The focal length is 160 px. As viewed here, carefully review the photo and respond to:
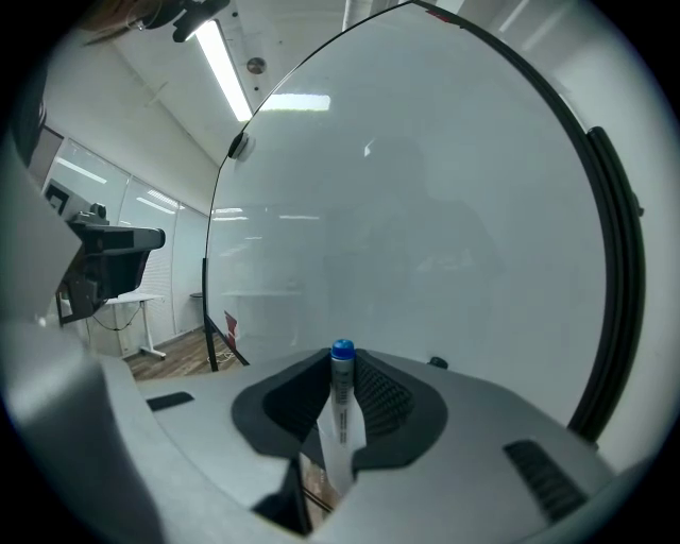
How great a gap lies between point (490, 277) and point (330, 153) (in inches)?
8.31

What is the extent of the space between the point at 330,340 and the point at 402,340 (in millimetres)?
81

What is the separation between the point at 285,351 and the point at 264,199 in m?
0.283

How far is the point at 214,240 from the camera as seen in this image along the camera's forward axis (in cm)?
60.6

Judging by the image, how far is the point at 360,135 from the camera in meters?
0.149

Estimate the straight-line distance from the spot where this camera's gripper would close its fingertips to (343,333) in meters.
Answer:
0.055

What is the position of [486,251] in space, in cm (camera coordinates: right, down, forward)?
(9.7, -1.3, 8.6)

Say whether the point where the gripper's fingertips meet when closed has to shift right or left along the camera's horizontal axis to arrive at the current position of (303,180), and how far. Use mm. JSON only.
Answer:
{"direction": "left", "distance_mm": 48}

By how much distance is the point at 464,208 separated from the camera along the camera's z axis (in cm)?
9.4

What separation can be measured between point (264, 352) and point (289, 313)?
0.453 feet

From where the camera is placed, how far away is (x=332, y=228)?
172 mm

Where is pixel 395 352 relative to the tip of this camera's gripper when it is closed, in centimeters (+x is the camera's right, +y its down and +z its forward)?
(5.3, 1.6, 1.8)

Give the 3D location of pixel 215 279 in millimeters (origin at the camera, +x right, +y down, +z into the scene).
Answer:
(-522, 36, 561)

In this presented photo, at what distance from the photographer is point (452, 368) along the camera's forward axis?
0.095 metres

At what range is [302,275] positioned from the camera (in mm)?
202

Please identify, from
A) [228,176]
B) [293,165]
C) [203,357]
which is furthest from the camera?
[203,357]

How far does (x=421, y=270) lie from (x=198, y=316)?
3650 millimetres

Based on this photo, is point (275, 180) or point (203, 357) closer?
point (275, 180)

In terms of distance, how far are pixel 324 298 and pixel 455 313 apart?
0.127 m

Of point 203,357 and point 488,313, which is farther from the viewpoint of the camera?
point 203,357

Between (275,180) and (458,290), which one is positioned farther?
(275,180)

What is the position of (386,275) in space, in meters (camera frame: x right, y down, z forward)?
(0.037, 0.004, 0.132)

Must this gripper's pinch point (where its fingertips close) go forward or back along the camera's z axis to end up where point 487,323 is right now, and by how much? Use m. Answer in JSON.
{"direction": "back", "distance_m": 0.023}

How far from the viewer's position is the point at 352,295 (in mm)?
154

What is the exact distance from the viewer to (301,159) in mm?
215

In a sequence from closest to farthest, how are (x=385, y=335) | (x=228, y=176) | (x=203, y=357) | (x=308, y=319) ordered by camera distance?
(x=385, y=335) < (x=308, y=319) < (x=228, y=176) < (x=203, y=357)

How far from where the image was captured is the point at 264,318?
10.74 inches
